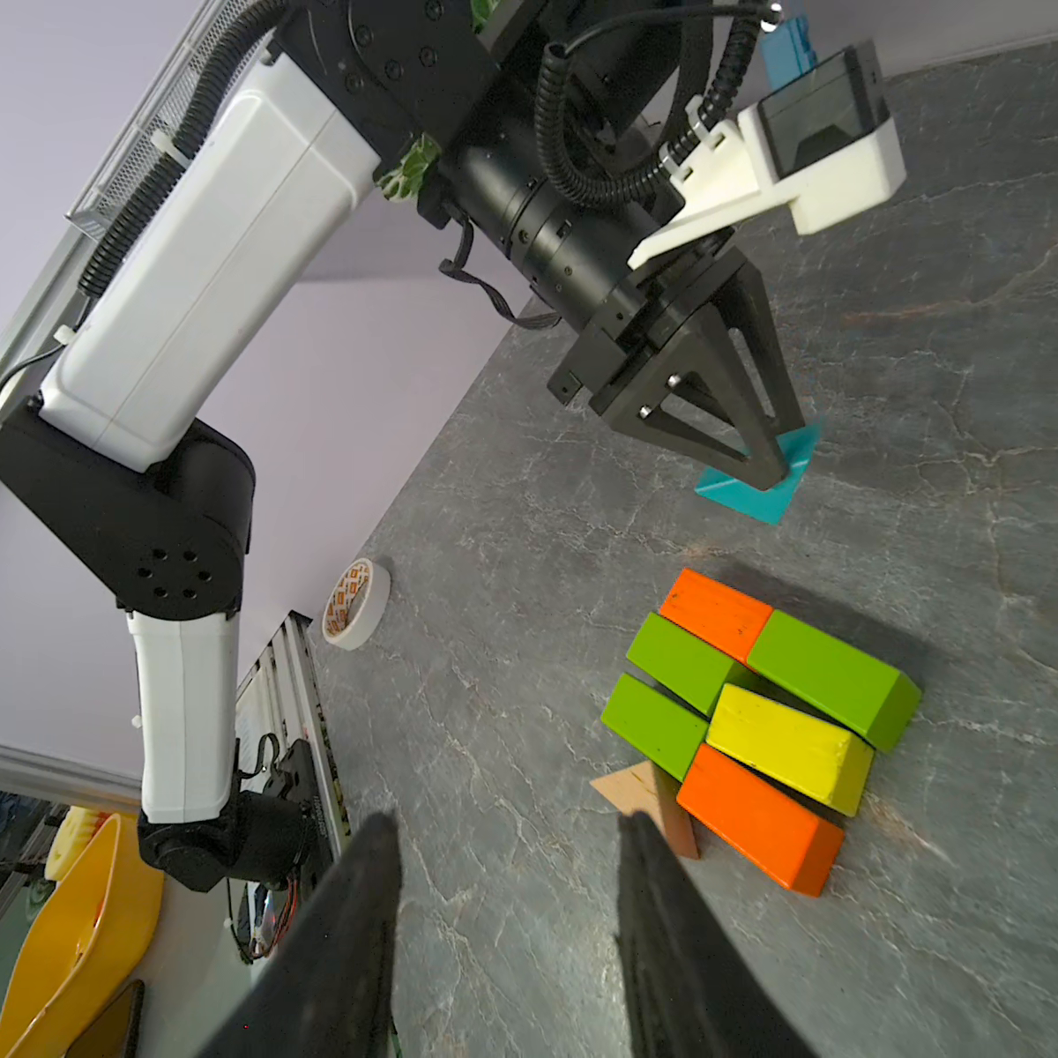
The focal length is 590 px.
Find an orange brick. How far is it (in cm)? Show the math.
Location: (792, 843)
Endpoints: (740, 851), (779, 791)
Span in pixels = sqrt((779 - 740)**2 + (851 - 791)**2) = 72 px
Real span ~ 2.9 cm
Distance from the camera = focal length * real span / span in pixels = 590 * 2.9 / 72 = 23.8 cm
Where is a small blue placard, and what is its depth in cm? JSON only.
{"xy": [733, 494], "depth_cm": 27.3}
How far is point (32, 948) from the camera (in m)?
0.783
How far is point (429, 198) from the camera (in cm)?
26.5
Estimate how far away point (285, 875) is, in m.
0.508
